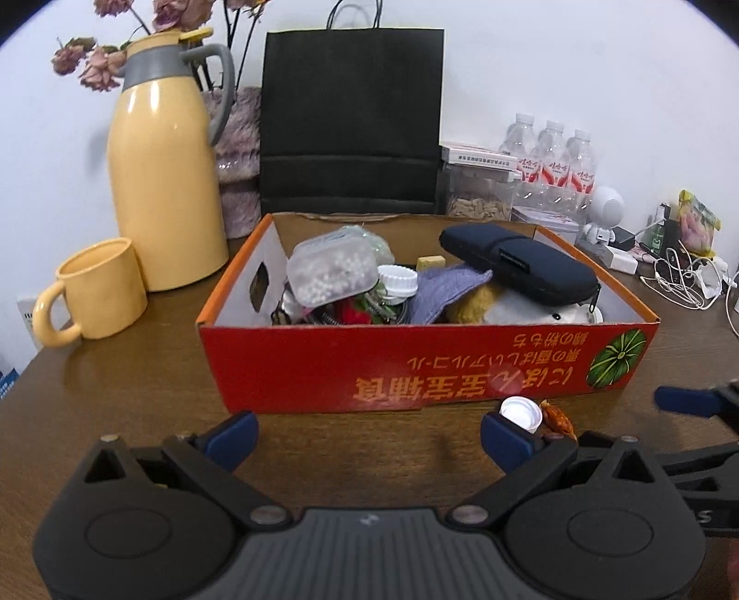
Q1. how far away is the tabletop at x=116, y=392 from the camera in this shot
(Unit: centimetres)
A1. Roughly 21.8 cm

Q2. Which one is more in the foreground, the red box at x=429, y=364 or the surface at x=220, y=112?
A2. The red box at x=429, y=364

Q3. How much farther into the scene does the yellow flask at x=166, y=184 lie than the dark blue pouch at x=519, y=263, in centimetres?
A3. Roughly 7.8 cm

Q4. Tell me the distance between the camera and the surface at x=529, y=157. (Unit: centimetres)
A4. Roughly 47.3 cm

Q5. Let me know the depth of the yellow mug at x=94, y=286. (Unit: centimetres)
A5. Roughly 24.6 cm

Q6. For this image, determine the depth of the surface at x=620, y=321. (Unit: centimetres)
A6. Roughly 24.3 cm

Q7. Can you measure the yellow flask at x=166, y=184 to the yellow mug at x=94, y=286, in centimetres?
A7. Roughly 13.1 cm

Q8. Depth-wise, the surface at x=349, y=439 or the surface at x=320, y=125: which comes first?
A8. The surface at x=349, y=439

